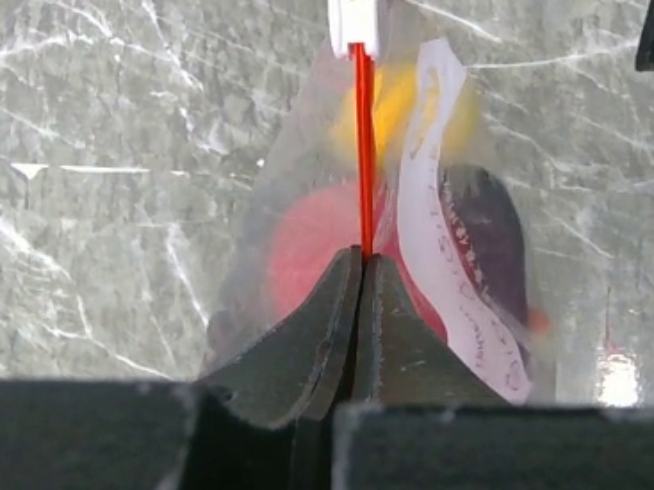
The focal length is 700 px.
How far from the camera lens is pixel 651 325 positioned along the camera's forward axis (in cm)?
40.2

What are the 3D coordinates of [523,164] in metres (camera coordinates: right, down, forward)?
(0.123, -0.050, 0.425)

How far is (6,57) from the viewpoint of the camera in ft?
1.654

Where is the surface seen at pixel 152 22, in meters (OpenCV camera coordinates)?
(-0.120, -0.155, 0.485)

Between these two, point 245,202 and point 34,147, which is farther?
point 34,147

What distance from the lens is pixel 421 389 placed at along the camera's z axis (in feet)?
0.263

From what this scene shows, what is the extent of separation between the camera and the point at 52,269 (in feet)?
1.574

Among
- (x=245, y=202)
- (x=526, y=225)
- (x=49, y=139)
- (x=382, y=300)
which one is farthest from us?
(x=49, y=139)

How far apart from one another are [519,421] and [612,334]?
1.342 feet

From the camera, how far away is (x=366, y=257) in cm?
14.1

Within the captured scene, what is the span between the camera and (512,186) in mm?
426

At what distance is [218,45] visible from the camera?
47.4 cm

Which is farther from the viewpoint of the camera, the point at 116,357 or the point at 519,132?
the point at 116,357

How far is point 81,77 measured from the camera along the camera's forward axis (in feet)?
1.611

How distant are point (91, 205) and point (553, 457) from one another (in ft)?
1.570

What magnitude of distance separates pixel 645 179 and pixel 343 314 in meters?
0.362

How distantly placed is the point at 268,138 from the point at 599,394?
26.0 centimetres

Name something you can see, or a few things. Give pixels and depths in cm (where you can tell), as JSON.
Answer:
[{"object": "orange-red zip strip", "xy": [366, 136]}, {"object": "white slider", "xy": [350, 16], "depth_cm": 12.8}]
